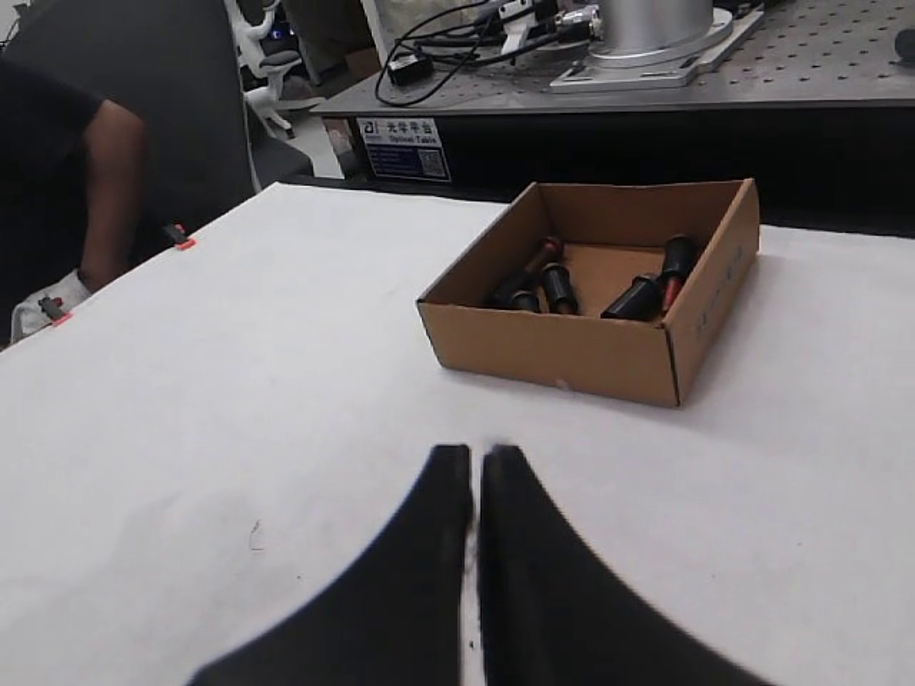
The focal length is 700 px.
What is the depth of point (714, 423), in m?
0.334
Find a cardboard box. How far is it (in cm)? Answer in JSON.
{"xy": [615, 227], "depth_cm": 47.5}
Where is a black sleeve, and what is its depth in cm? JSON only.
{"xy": [46, 115], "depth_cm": 85.6}
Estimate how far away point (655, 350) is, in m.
0.330
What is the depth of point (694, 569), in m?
0.276
